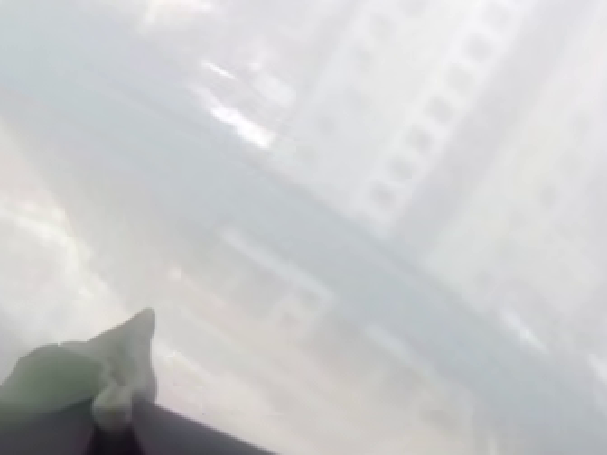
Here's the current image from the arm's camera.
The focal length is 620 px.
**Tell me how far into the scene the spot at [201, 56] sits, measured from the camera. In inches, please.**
Approximately 22.9 in.

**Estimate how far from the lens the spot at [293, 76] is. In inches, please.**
The depth is 22.7 in.

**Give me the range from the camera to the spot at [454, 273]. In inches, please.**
Close to 24.1 in.

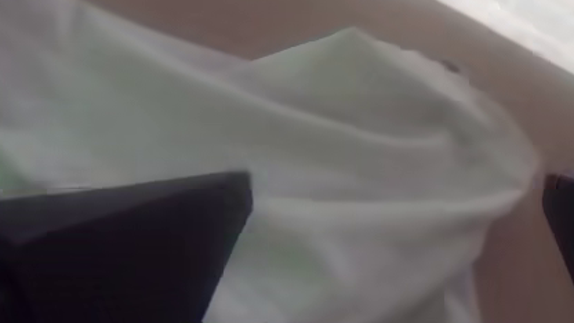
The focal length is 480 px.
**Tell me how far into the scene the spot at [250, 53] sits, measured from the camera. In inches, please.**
Approximately 13.5 in.

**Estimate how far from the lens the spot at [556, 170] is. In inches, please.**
The depth is 11.5 in.

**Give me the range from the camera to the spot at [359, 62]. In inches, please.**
Close to 9.7 in.

